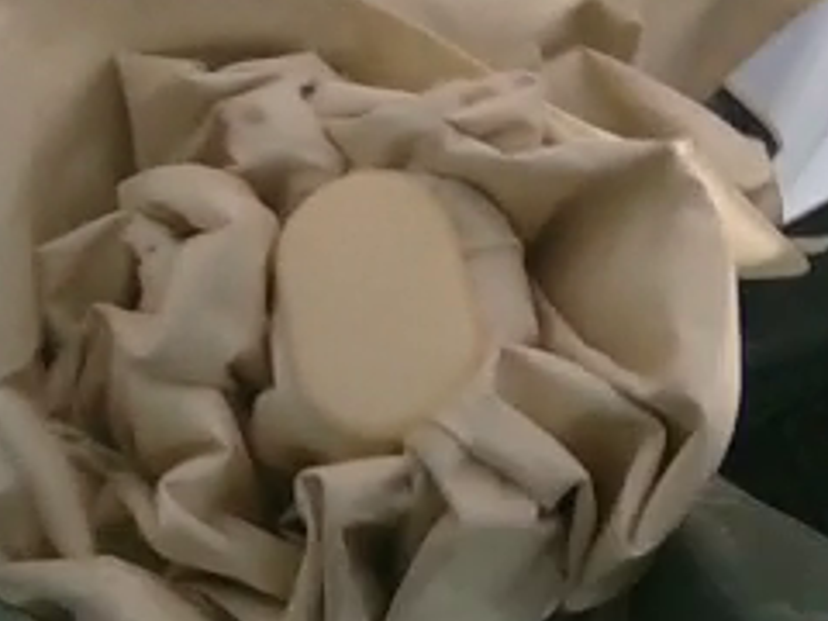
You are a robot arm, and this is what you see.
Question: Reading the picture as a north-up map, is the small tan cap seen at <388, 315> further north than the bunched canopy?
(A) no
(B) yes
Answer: (B) yes

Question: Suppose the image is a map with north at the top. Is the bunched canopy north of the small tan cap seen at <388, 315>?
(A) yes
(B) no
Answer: (B) no

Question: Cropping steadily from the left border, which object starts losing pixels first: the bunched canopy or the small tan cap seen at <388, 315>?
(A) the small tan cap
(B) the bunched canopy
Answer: (B) the bunched canopy

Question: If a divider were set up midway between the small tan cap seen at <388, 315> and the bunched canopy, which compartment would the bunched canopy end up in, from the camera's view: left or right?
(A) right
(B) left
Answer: (B) left

